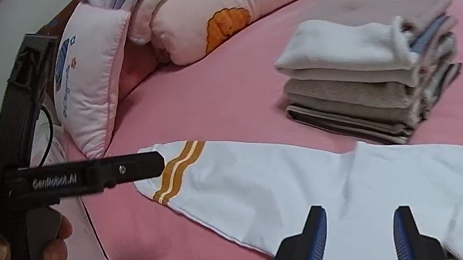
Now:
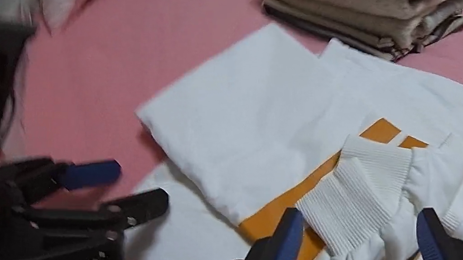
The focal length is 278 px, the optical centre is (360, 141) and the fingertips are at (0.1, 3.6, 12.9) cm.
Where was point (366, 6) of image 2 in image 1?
[375, 104]
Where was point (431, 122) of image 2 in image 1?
[446, 188]
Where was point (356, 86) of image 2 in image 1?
[387, 178]
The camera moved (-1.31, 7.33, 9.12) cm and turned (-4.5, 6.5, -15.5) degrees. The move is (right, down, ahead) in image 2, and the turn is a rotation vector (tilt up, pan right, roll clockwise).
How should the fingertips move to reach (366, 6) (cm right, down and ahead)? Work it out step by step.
Same point in image 1: (375, 104)
Lens distortion: too large to triangulate
Estimated depth ~ 29.5 cm
Right of the camera ~ 0.8 cm
Down from the camera ~ -15.6 cm
Offset = (right, down, depth) - fingertips = (0.8, -15.6, 29.5) - (0.1, 3.6, 12.9) = (0.7, -19.2, 16.6) cm
Between the fingers? no
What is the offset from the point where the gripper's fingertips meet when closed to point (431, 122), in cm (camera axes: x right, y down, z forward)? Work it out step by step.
Same point in image 1: (446, 188)
Lens distortion: too large to triangulate
Estimated depth ~ 24.8 cm
Right of the camera ~ 6.5 cm
Down from the camera ~ -1.7 cm
Offset = (right, down, depth) - fingertips = (6.5, -1.7, 24.8) - (0.1, 3.6, 12.9) = (6.4, -5.3, 11.9) cm
Between the fingers? no
